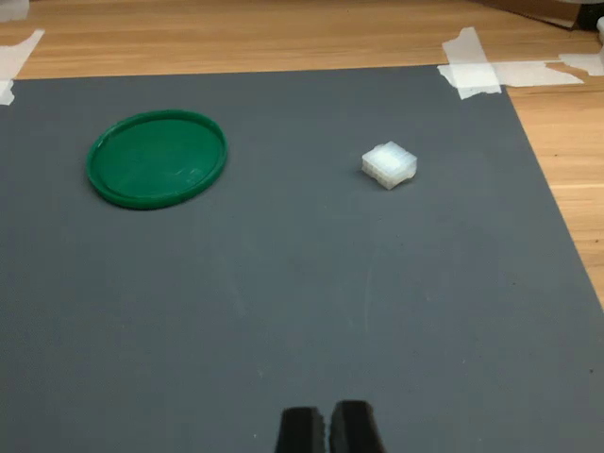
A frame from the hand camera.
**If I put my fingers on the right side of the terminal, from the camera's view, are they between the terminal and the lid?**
no

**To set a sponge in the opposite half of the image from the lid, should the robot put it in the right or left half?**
right

